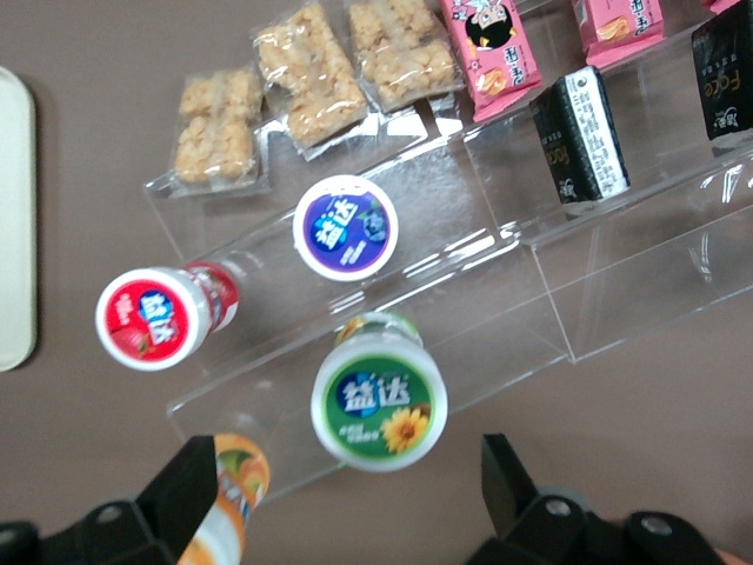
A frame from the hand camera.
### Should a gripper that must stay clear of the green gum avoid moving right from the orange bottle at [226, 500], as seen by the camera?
yes

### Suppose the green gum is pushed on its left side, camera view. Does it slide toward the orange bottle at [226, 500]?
no

